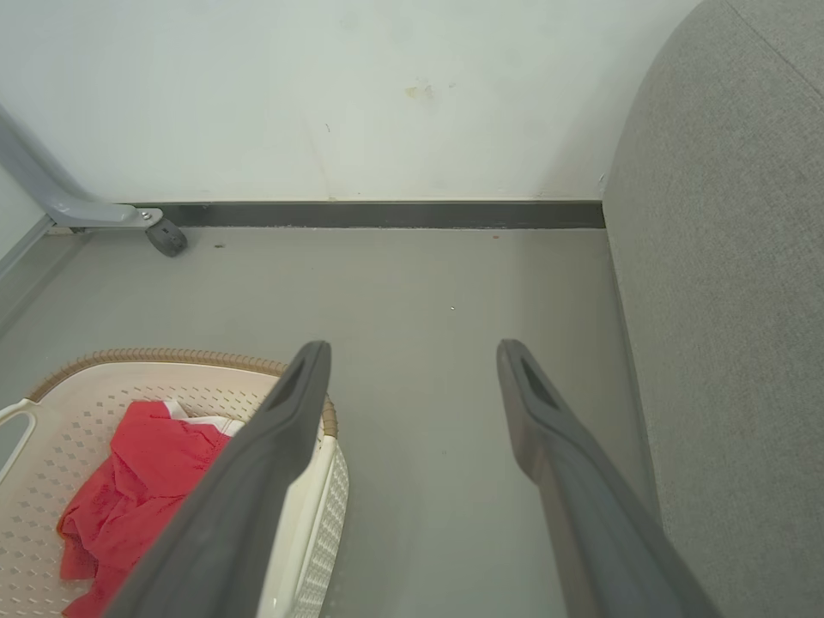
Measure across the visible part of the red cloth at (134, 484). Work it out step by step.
Physical size ≈ 17.6 cm
Edges: (66, 579), (180, 421)
Size in pixels = √((180 − 66)² + (579 − 421)²) = 195 px
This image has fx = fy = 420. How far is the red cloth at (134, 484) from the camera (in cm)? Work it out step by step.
Distance from the camera = focal length × physical size ÷ size in pixels = 420 × 17.6 ÷ 195 = 37.9 cm
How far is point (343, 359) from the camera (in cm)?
53.1
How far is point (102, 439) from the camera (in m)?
0.415
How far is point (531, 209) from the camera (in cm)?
60.4
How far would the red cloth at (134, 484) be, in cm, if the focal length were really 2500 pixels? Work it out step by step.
Distance from the camera = focal length × physical size ÷ size in pixels = 2500 × 17.6 ÷ 195 = 225.6 cm
